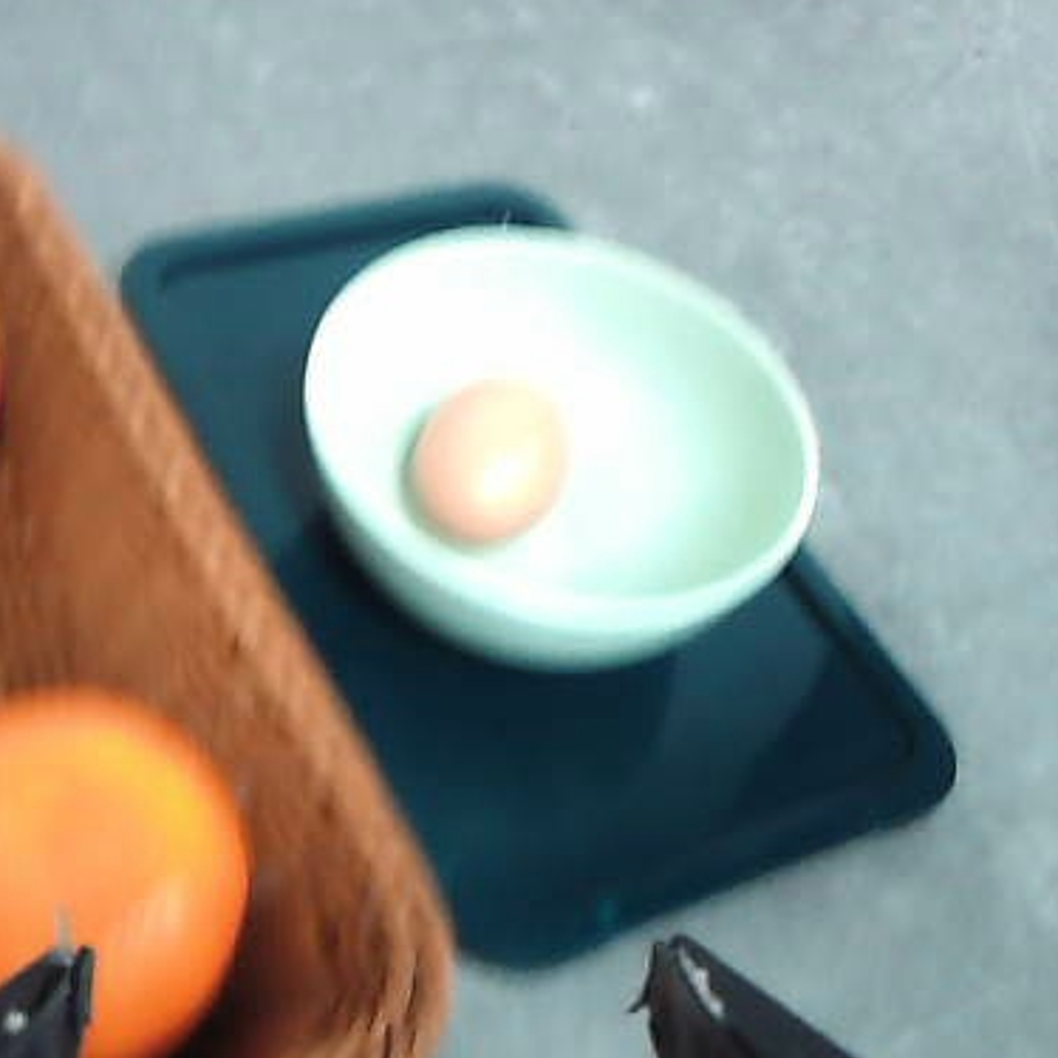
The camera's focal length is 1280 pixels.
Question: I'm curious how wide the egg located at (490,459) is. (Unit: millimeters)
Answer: 46 millimeters.

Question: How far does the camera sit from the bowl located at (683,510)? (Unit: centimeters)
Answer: 37.7 centimeters.

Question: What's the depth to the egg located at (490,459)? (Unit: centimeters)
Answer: 36.2 centimeters.

